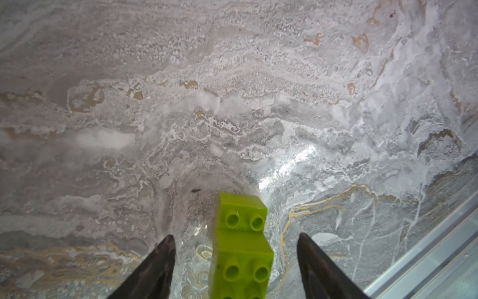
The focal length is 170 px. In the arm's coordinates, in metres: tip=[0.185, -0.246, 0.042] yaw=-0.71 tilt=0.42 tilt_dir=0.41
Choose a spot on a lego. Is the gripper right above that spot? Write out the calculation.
Lego: pixel (243, 253)
Going straight down, the gripper lands at: (237, 241)
Gap right in the picture ~ 0.003 m
Gap up in the picture ~ -0.003 m
Picture right, in the arm's axes = (cos(yaw), sin(yaw)) = (cos(-0.71), sin(-0.71)) = (0.758, -0.652)
Picture up, in the arm's axes = (-sin(yaw), cos(yaw)) = (0.652, 0.758)
Move = gap right * picture right + gap up * picture up = 0.003 * (0.758, -0.652) + (-0.003) * (0.652, 0.758) = (0.000, -0.004) m
Target = tip + move = (0.185, -0.246) + (0.000, -0.004) = (0.185, -0.250) m
Length of the move = sqrt(0.000**2 + (-0.004)**2) = 0.004 m
Lined up (within 0.02 m)? 0.004 < 0.02, so yes
